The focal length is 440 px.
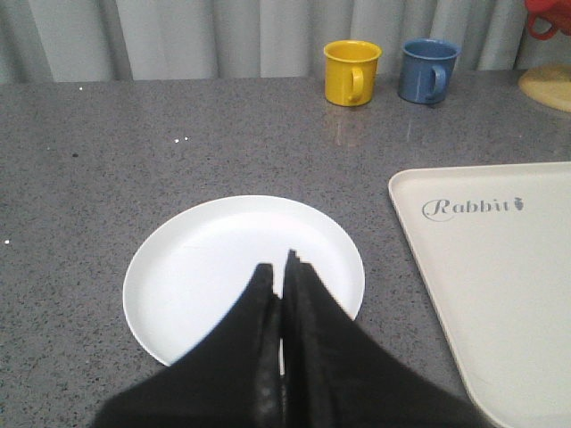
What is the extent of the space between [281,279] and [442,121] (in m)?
0.33

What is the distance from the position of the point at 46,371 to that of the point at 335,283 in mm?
216

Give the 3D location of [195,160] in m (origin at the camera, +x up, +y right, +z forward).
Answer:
(0.038, -0.104, 0.502)

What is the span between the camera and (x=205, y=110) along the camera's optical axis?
1.978ft

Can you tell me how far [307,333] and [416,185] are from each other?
39.6 cm

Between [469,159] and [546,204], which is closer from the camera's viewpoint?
[546,204]

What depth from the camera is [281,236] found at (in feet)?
1.32

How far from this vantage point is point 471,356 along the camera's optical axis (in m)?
0.30

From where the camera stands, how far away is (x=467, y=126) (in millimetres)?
556

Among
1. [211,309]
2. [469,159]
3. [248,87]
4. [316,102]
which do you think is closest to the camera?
[211,309]

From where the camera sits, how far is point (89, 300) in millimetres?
348

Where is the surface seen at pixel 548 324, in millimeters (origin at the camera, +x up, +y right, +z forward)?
(-94, 189, 319)

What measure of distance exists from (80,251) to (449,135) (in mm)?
429

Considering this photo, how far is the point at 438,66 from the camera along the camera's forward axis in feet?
1.87

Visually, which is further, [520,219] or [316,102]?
[316,102]

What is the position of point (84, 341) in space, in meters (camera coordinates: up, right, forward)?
(-0.107, -0.146, 0.319)

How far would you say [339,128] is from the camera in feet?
1.82

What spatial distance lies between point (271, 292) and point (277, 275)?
0.26 metres

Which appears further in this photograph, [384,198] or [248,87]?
[248,87]

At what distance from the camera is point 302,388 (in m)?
0.08

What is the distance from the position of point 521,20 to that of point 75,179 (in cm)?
64.9

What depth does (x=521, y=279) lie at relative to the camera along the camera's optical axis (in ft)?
1.15

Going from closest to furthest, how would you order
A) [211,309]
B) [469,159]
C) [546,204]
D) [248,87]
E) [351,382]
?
[351,382] → [211,309] → [546,204] → [469,159] → [248,87]
